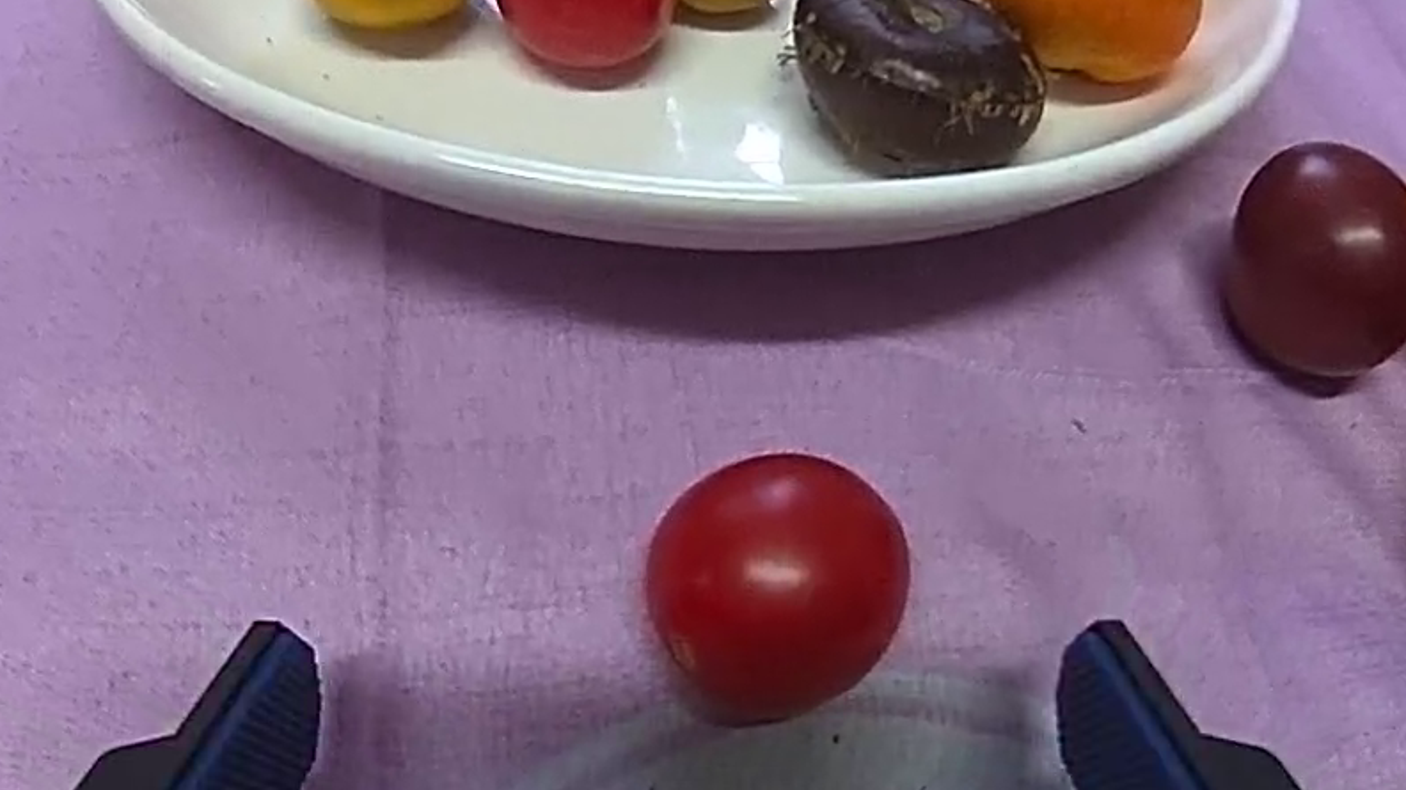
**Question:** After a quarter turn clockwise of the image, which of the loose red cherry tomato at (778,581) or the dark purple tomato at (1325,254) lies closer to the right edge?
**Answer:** the dark purple tomato

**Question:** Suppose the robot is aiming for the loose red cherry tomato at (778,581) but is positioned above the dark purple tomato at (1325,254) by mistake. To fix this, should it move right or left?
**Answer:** left

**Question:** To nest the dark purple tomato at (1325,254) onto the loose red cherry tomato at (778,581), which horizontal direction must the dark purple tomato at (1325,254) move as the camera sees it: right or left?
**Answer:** left

